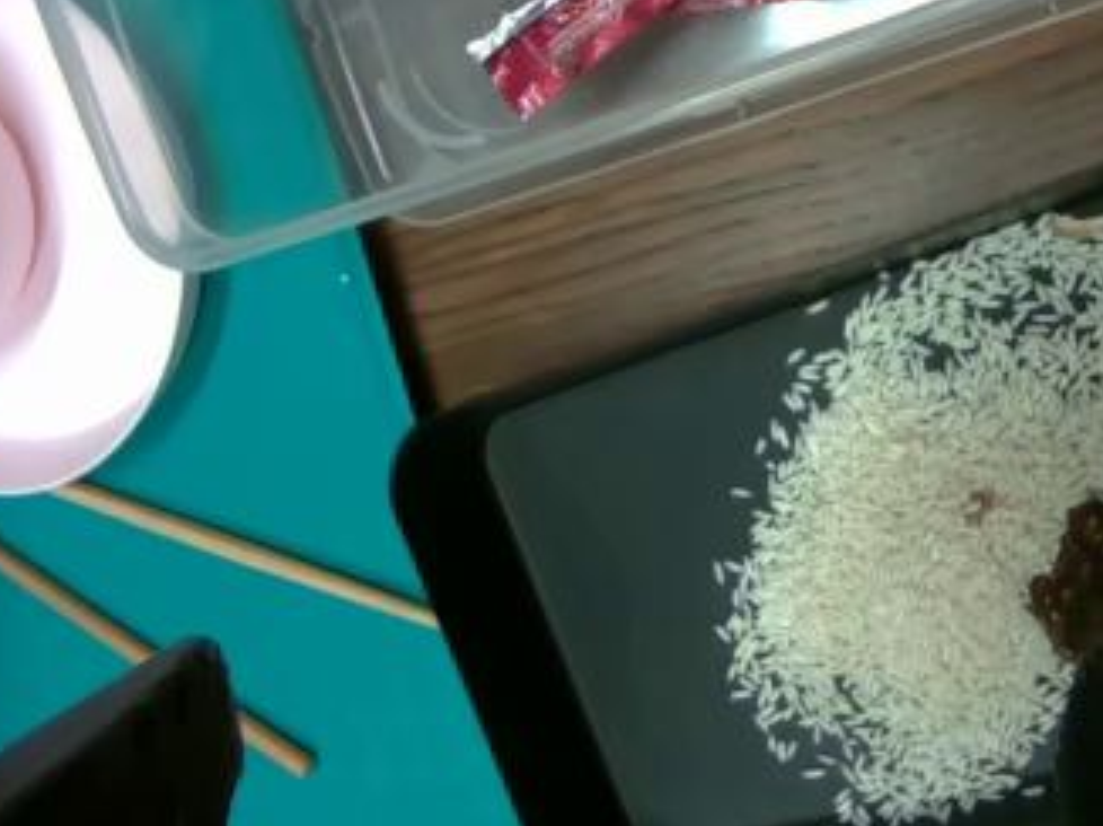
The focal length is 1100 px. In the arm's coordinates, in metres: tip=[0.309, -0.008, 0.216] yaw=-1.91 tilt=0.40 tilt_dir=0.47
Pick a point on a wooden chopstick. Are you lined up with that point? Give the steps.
Wooden chopstick: at (11, 563)
Where the gripper would land: (879, 308)
Gap right in the image ≈ -0.320 m
Gap up in the image ≈ -0.117 m
Image right, in the arm's axes = (cos(yaw), sin(yaw)) = (cos(-1.91), sin(-1.91)) = (-0.333, -0.943)
Image up, in the arm's axes = (-sin(yaw), cos(yaw)) = (0.943, -0.333)
Move = gap right × image right + gap up × image up = -0.320 × (-0.333, -0.943) + (-0.117) × (0.943, -0.333) = (-0.004, 0.341) m
New position = tip + move = (0.309, -0.008) + (-0.004, 0.341) = (0.305, 0.333) m
Distance to move = √((-0.004)² + 0.341²) = 0.341 m
Lined up (within 0.02 m)? 0.341 ≥ 0.02, so no
